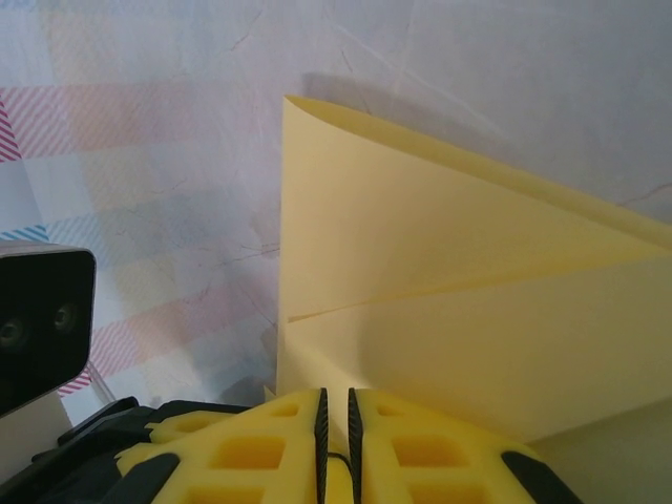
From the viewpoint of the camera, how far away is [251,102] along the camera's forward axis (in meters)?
0.106

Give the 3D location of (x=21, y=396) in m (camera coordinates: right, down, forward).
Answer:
(-0.086, 0.040, 0.113)

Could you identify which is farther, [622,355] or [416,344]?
[416,344]

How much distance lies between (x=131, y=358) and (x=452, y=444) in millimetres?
324

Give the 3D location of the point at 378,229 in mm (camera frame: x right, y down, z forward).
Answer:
(9, -5, 81)

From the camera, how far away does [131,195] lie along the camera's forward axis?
0.204 m

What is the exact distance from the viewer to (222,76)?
0.368 feet

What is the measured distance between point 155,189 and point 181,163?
1.37 inches

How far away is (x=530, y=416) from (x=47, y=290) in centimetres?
12.6

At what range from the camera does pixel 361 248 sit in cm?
8.6

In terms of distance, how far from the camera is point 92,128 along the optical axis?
221 mm

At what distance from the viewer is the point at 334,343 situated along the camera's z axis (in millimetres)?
97

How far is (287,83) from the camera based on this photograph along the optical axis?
9.3cm

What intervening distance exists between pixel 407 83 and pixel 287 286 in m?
0.059

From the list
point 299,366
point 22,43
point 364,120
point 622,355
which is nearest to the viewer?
point 622,355

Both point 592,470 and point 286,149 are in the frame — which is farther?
point 286,149

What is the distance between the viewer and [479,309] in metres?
0.070

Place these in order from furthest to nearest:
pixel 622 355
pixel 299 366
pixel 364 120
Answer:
pixel 299 366 → pixel 364 120 → pixel 622 355

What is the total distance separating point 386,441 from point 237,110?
8.9 cm

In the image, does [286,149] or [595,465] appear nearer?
[595,465]

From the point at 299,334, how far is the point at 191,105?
8.1cm

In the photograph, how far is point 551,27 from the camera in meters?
0.052

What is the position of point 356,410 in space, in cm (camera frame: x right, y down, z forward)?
(0.5, 2.9, 7.7)
